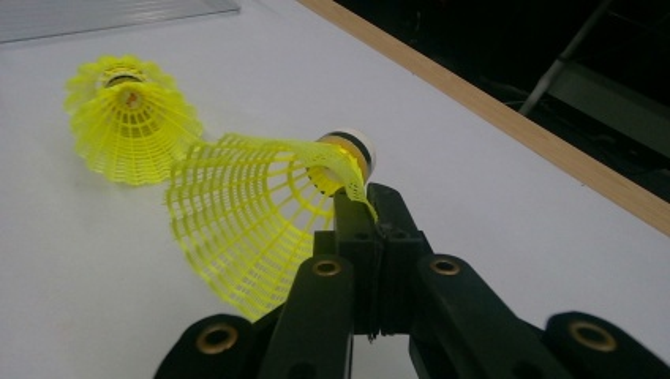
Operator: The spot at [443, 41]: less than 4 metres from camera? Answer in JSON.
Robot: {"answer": true}
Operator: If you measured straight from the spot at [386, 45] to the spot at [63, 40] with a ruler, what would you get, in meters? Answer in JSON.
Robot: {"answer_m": 0.346}
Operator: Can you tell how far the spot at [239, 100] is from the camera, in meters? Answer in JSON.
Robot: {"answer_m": 0.285}
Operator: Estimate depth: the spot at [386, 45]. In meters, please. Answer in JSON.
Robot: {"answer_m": 0.453}
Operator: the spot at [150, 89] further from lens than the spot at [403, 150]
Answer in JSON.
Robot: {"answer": false}
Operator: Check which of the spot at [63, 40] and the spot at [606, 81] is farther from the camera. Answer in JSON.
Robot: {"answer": "spot at [606, 81]"}
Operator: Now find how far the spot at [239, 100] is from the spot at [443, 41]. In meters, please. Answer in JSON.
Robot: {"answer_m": 1.732}
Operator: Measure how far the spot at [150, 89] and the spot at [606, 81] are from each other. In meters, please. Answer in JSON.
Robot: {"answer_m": 1.609}
